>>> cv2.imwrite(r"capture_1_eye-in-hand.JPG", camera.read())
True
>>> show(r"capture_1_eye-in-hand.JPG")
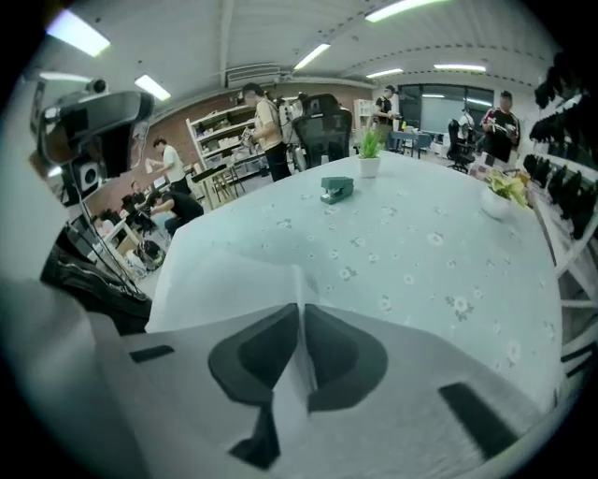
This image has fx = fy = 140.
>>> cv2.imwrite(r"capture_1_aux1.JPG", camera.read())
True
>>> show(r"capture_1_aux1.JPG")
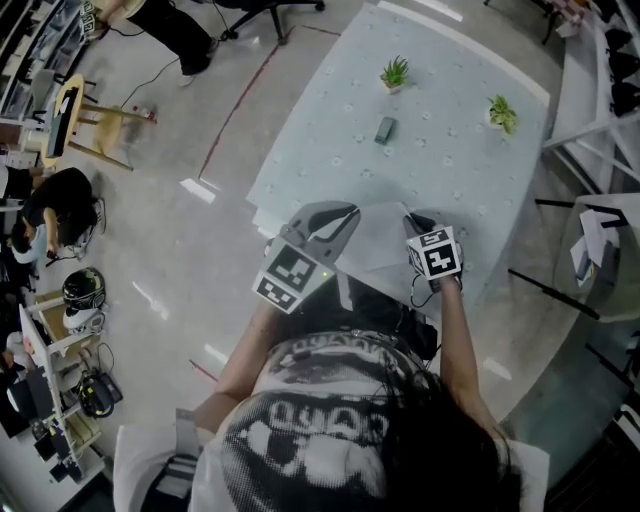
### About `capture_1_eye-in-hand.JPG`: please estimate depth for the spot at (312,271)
About 14.4 cm

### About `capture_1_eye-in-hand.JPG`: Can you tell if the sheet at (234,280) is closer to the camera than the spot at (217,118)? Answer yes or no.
Yes

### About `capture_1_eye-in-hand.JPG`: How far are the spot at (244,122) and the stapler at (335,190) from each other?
About 430.4 cm

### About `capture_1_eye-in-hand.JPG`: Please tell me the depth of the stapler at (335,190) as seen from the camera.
About 23.7 cm

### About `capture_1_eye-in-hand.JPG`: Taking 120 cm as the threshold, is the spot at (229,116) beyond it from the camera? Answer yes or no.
Yes

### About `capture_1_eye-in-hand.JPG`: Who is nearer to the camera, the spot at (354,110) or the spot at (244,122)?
The spot at (244,122)

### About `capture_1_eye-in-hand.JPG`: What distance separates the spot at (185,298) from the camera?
About 14.0 cm

